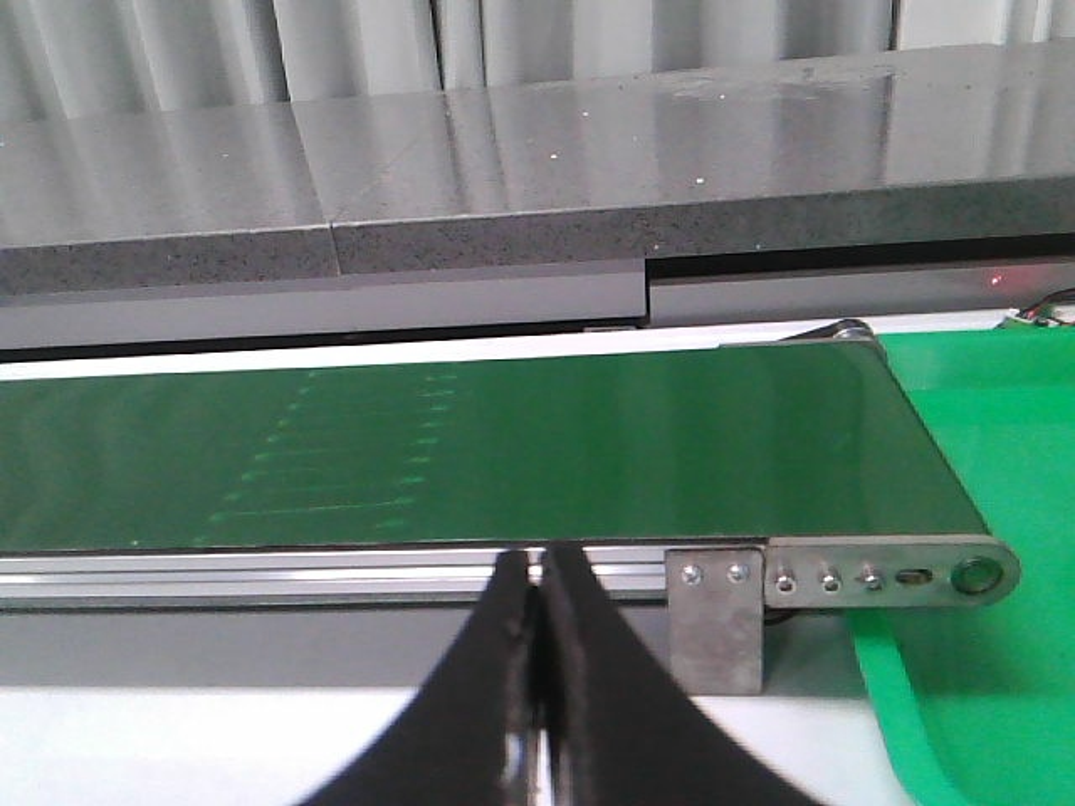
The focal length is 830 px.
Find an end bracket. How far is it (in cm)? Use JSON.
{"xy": [718, 618], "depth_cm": 30.1}
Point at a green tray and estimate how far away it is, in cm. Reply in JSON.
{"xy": [975, 704], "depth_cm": 30.0}
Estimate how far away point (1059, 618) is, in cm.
33.1
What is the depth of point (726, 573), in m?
0.291
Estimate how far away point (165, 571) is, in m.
0.317
